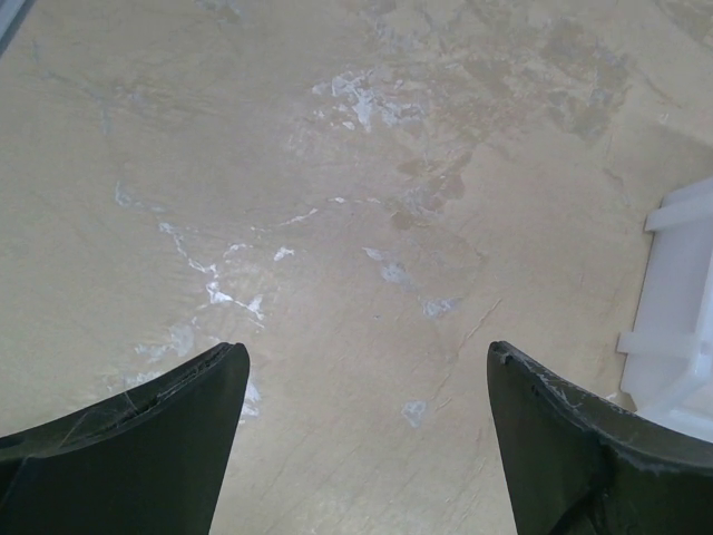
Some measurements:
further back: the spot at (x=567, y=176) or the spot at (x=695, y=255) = spot at (x=567, y=176)
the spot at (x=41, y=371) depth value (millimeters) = 301
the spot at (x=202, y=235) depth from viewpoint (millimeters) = 316
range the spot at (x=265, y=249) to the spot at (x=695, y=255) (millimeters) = 266
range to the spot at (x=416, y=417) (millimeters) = 308
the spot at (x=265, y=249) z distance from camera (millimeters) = 316
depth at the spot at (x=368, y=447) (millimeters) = 304
